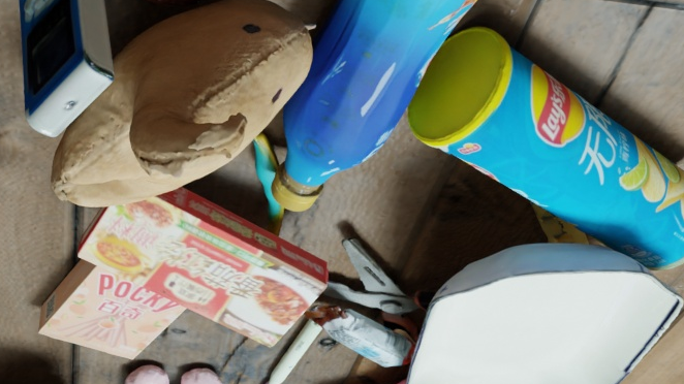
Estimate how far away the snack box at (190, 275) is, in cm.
63.2
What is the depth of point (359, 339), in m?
0.737
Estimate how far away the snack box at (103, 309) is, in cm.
71.8
